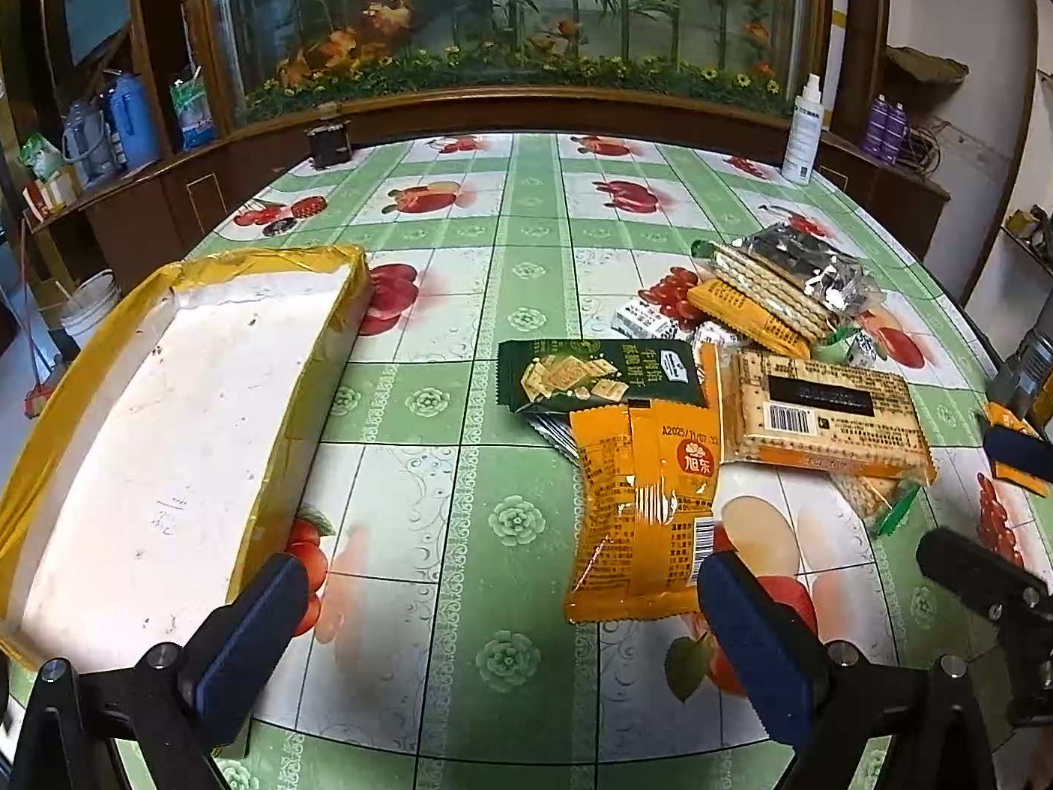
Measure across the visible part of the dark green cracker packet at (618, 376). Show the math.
Actual size ≈ 9.0 cm
Edge pixels: (498, 376), (698, 376)
Apparent size = 698 − 498 = 200 px
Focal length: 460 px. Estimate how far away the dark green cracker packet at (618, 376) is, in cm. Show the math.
Distance = focal length × actual size ÷ apparent size = 460 × 9.0 ÷ 200 = 20.7 cm
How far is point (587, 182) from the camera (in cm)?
44.2
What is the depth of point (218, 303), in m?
0.303
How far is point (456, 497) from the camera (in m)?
0.196
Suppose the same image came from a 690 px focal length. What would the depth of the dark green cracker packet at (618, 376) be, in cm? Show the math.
Distance = focal length × actual size ÷ apparent size = 690 × 9.0 ÷ 200 = 31.1 cm
